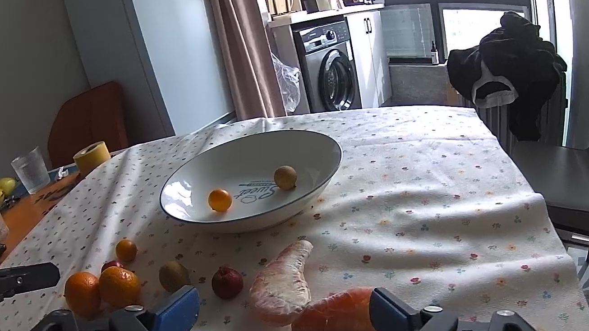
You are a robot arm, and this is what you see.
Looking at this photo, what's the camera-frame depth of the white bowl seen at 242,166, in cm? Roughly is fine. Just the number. 44
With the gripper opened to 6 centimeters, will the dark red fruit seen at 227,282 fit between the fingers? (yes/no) Yes
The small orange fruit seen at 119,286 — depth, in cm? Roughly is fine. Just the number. 26
